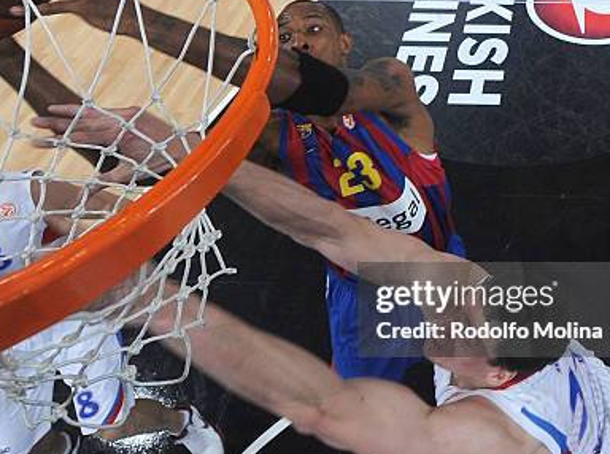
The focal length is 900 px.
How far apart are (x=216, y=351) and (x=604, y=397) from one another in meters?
1.14

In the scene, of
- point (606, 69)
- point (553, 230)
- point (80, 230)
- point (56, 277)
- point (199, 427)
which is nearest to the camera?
point (56, 277)

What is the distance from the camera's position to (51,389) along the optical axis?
8.65ft

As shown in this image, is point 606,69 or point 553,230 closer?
point 553,230

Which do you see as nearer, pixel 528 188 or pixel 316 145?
pixel 316 145

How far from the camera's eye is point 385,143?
121 inches

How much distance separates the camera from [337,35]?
11.4 feet

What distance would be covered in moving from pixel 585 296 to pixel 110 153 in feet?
5.77

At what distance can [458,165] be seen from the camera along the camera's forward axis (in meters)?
3.68

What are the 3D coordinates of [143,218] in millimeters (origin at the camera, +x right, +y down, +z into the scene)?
(-249, -14, 1384)

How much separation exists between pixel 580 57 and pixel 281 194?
190 centimetres

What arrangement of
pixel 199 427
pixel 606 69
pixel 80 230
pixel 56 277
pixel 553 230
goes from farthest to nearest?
pixel 606 69, pixel 553 230, pixel 199 427, pixel 80 230, pixel 56 277

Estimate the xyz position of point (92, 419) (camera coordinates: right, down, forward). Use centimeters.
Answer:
(-60, 54, 254)

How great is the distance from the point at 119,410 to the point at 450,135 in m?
1.91

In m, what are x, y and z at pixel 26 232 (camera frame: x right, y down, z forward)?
(-0.76, 0.02, 2.42)

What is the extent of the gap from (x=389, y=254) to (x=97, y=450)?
1116mm

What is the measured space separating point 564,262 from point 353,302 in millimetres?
812

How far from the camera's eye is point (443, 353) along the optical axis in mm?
2862

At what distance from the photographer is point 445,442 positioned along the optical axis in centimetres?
239

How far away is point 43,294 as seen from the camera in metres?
1.27

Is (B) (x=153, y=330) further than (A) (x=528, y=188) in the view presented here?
No

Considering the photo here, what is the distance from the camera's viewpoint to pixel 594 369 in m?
2.73

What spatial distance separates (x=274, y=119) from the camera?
2.99 metres
